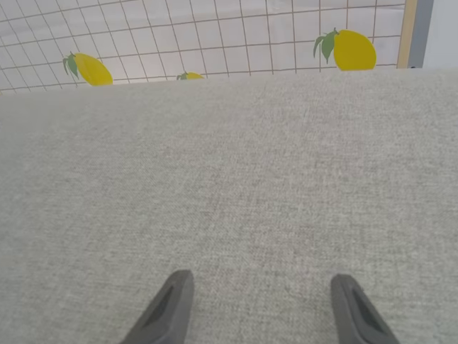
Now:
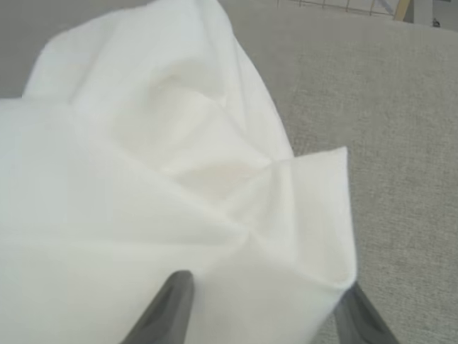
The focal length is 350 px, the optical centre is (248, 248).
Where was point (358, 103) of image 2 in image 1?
[390, 121]
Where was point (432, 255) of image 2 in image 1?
out of view
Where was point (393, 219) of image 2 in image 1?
out of view
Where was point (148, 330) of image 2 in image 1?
on the gripper
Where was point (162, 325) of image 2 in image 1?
on the gripper
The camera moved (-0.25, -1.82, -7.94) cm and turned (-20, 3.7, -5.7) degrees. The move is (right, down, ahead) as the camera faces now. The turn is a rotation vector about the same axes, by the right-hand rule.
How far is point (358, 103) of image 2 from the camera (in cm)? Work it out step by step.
Match in image 1: (390, 121)
Lens distortion: small
Without the rotation = (390, 121) rotated by (20, -3.7, 5.7) degrees = (412, -20)
Parallax in y = -20 − 103 = -123 px
Pixels from centre = -20 − 248 = -268 px
Depth = (focal length × move down − pixels from centre × move ahead) / parallax = (350 × (-1.82) − (-268) × (-7.94)) / (-123) = (-637 − 2127.92) / (-123) = -2764.92 / (-123) = 22.5 cm
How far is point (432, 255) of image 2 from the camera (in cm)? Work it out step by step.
Match in image 1: out of view, so can't triangulate
Depth by eye ≈ 18.0 cm
